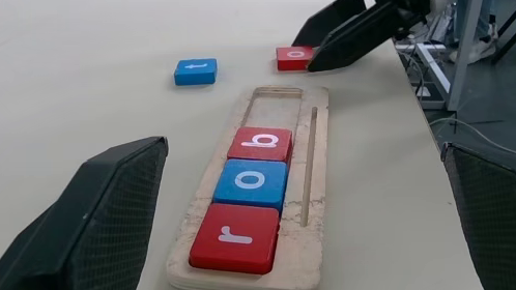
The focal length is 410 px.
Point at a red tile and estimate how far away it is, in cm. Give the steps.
Pixel: (235, 239)
Opposite edges: (197, 234), (275, 242)
Apparent size = sqrt((275 - 197)**2 + (242 - 234)**2) = 78 px
True size ~ 3.0 cm
Distance from the camera = focal length * true size / apparent size = 410 * 3.0 / 78 = 15.8 cm
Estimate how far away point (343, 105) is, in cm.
26.4
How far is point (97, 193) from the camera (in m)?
0.067
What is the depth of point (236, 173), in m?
0.188
